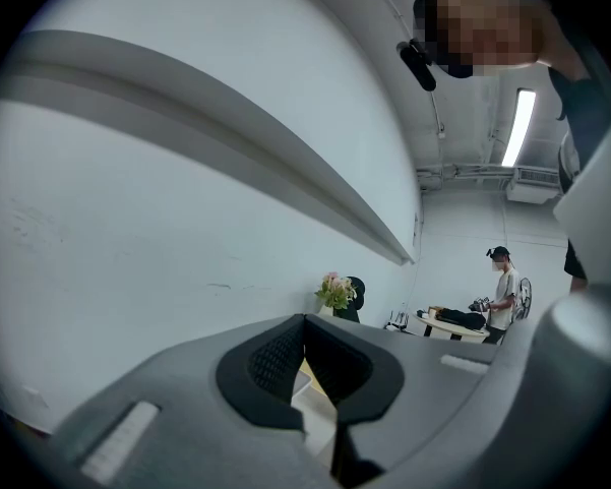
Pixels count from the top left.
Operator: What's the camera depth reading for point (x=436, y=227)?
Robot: In this image, the depth of point (x=436, y=227) is roughly 279.0cm.
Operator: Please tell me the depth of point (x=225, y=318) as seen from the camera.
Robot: The depth of point (x=225, y=318) is 48.3cm.
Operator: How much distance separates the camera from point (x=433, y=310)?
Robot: Point (x=433, y=310) is at a depth of 153.7cm.
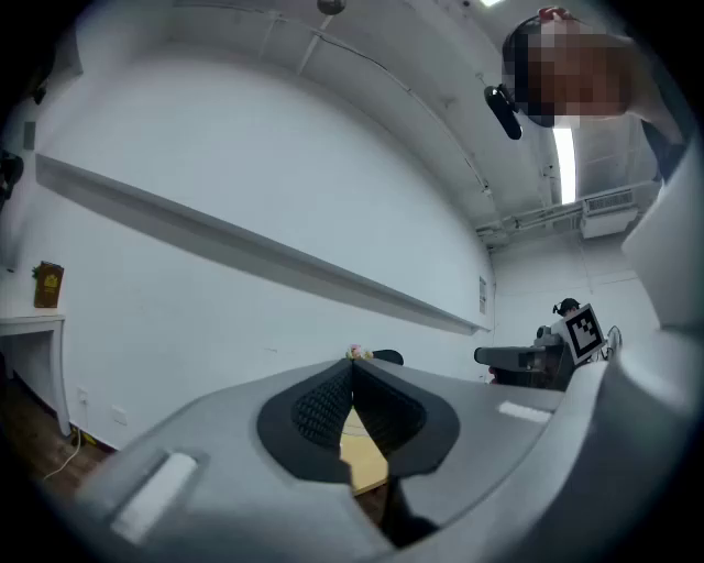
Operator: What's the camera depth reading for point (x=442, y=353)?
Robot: In this image, the depth of point (x=442, y=353) is roughly 172.5cm.
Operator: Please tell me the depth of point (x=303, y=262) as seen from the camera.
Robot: The depth of point (x=303, y=262) is 96.7cm.
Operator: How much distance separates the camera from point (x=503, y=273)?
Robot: Point (x=503, y=273) is at a depth of 275.5cm.
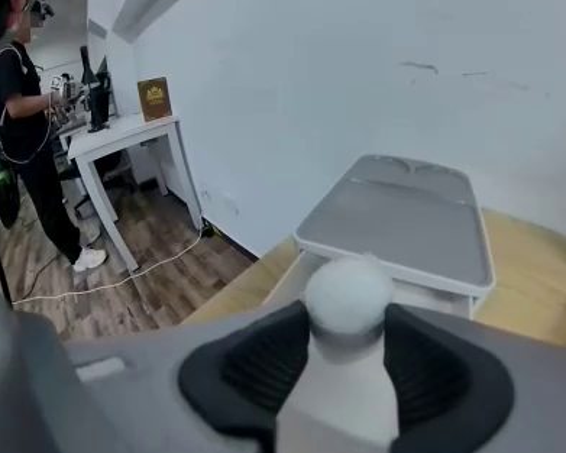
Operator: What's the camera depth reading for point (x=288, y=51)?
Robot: In this image, the depth of point (x=288, y=51) is roughly 48.3cm.
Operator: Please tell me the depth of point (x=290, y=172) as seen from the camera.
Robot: The depth of point (x=290, y=172) is 70.6cm.
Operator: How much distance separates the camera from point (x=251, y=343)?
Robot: Point (x=251, y=343) is at a depth of 7.6cm.
